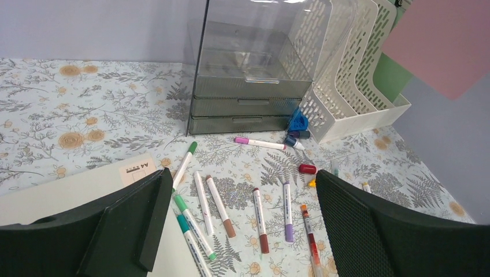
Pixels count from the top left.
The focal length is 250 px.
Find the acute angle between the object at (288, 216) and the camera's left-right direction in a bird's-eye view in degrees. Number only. 89
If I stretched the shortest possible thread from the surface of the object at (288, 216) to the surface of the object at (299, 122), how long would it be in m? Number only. 0.15
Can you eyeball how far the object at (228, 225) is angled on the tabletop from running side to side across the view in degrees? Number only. 64
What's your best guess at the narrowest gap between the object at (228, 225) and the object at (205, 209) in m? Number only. 0.01
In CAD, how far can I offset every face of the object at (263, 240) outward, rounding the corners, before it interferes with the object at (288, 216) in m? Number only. 0.04
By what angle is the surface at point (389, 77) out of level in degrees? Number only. 84
